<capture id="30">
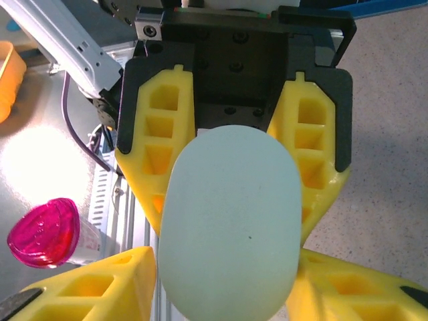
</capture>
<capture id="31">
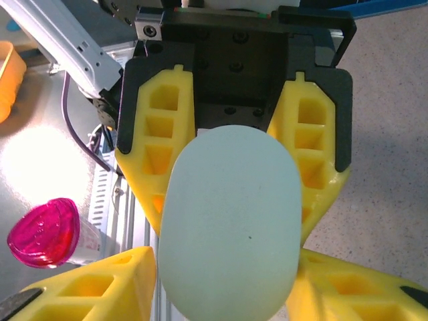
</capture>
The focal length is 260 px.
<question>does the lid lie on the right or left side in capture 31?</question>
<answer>left</answer>
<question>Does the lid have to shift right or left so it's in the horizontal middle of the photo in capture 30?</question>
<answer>right</answer>
